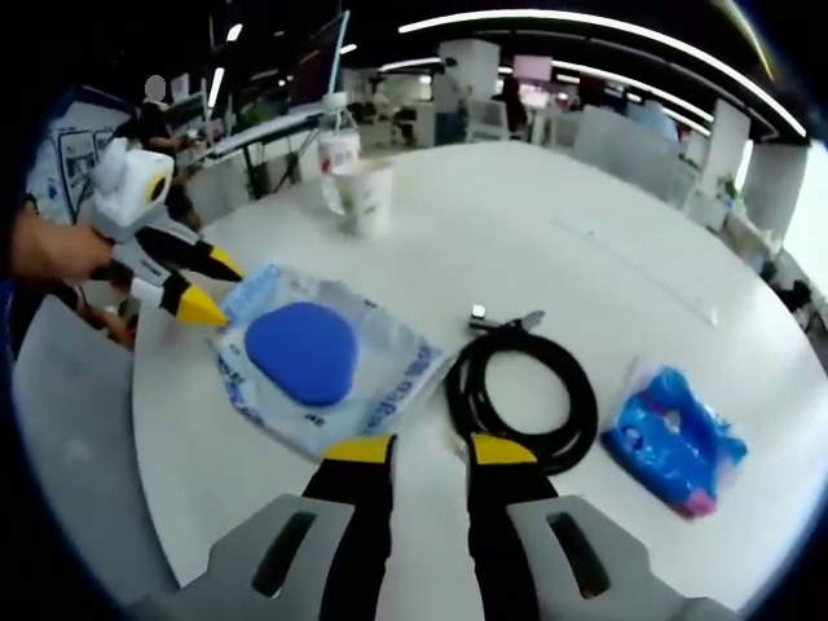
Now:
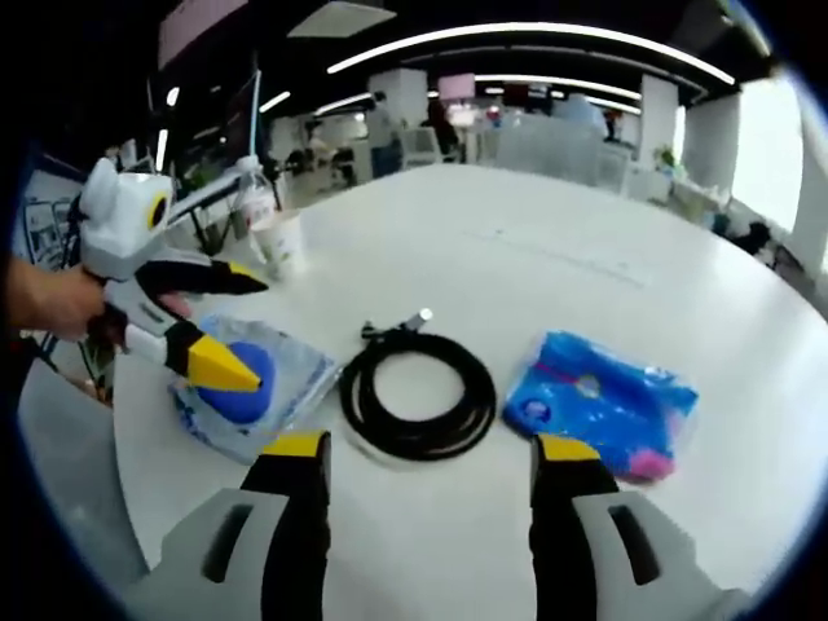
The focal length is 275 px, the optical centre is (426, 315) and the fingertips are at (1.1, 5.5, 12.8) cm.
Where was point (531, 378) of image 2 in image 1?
[632, 405]
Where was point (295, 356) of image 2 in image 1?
[387, 334]
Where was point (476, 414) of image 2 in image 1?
[580, 434]
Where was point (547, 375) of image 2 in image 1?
[645, 405]
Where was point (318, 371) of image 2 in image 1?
[422, 360]
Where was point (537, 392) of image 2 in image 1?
[635, 420]
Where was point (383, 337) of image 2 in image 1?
[492, 330]
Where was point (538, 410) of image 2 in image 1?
[634, 438]
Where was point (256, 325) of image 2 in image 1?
[332, 285]
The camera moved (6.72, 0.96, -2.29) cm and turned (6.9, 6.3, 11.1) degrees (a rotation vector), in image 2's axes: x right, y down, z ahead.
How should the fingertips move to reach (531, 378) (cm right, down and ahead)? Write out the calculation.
In image 1: (632, 405)
Lens distortion: too large to triangulate
Estimated depth ~ 17.5 cm
Right of the camera ~ 7.2 cm
Down from the camera ~ 4.3 cm
Offset = (right, down, depth) - fingertips = (7.2, 4.3, 17.5) - (1.1, 5.5, 12.8) = (6.1, -1.2, 4.7) cm
Is that point where the fingertips would close? no
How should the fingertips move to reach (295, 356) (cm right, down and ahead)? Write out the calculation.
In image 1: (387, 334)
Lens distortion: too large to triangulate
Estimated depth ~ 21.6 cm
Right of the camera ~ -11.3 cm
Down from the camera ~ 3.6 cm
Offset = (right, down, depth) - fingertips = (-11.3, 3.6, 21.6) - (1.1, 5.5, 12.8) = (-12.4, -1.9, 8.8) cm
Is that point where the fingertips would close? no
